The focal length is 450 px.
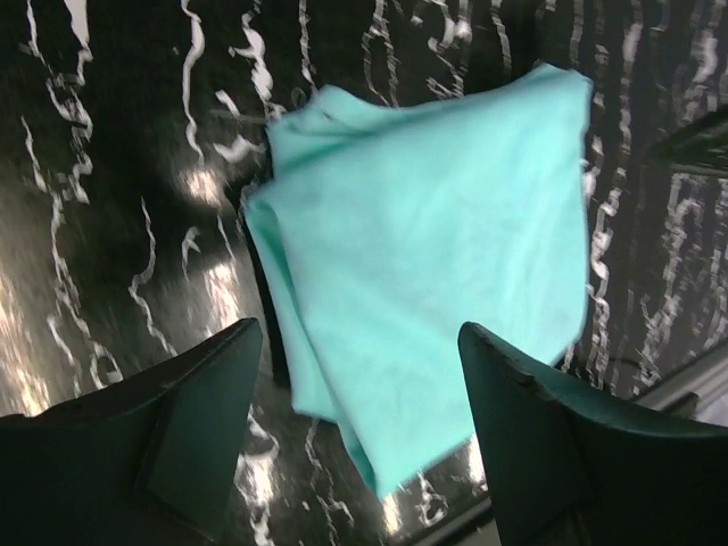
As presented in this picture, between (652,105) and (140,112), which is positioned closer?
(140,112)

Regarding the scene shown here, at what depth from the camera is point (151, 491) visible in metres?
0.075

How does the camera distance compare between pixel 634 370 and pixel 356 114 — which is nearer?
pixel 356 114

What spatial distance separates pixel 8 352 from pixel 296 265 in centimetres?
12.3

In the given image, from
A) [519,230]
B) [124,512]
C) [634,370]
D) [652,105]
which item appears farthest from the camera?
[634,370]

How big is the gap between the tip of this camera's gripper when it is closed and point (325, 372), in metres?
0.084

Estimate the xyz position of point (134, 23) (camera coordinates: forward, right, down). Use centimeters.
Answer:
(17.5, -9.2, -10.1)

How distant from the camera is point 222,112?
0.656 ft

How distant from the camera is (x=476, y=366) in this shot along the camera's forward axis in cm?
13.3

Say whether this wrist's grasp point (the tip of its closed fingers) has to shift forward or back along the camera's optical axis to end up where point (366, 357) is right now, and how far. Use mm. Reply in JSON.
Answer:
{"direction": "forward", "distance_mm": 78}

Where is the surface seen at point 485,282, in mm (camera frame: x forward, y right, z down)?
(267, 72, 3)

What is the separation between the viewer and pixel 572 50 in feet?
1.013

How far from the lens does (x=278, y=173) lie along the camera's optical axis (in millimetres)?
210

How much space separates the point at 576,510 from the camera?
6.9 centimetres

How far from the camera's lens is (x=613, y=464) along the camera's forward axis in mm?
59

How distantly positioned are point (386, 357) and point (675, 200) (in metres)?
0.382

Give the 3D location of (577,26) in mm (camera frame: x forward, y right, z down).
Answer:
(305, 147, -174)

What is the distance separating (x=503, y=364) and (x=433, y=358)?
14.0 cm

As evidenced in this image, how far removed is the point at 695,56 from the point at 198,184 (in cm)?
44.5

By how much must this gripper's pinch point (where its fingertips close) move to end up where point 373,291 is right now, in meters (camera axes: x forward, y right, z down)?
(0.073, 0.006, -0.012)

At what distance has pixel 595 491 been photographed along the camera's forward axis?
0.208 ft

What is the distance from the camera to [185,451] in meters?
0.089

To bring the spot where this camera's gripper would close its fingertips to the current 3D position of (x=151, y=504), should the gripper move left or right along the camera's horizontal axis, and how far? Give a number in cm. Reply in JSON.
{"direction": "left", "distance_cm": 3.5}

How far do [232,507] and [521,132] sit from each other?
0.914 feet

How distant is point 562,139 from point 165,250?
0.806 feet

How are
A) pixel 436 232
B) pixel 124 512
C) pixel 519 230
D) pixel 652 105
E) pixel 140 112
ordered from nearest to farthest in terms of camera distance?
pixel 124 512 → pixel 140 112 → pixel 436 232 → pixel 519 230 → pixel 652 105

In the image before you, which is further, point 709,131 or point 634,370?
point 634,370
